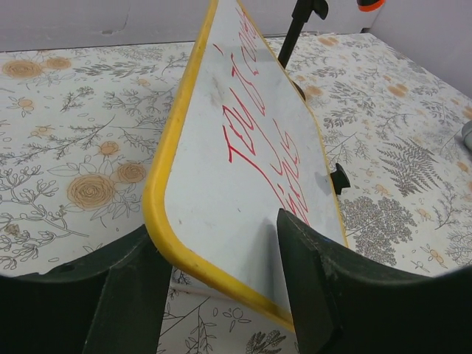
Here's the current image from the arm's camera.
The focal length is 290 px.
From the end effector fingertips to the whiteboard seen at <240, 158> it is 30mm.
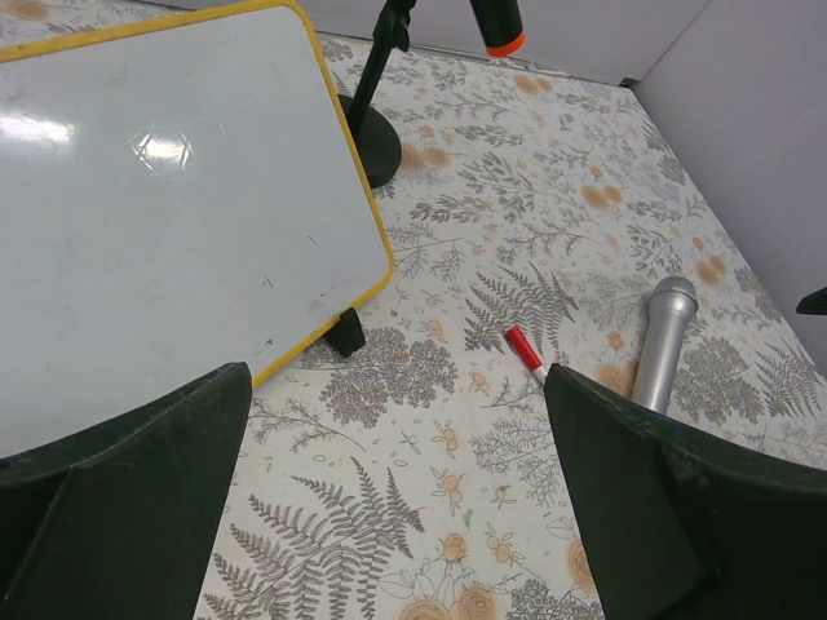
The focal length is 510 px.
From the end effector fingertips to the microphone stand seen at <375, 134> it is 406mm.
